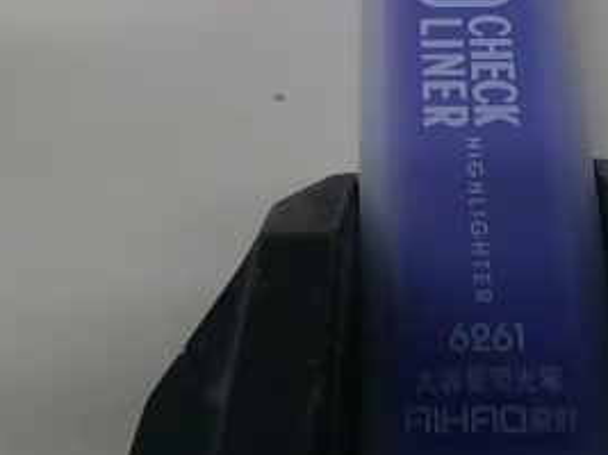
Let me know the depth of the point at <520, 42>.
94 millimeters
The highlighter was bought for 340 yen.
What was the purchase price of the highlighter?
The highlighter was bought for 340 yen.
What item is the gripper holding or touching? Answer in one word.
Highlighter
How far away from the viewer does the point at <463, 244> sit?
86 millimeters
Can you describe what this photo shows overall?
A blue-purple AIHAO highlighter with pale printed text is seen up close on the right side. Dark gripper parts are beside it, and the background is a plain, pale grey surface with a small dark speck.
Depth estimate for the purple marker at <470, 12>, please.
96 millimeters
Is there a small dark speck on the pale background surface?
Yes, there is one.
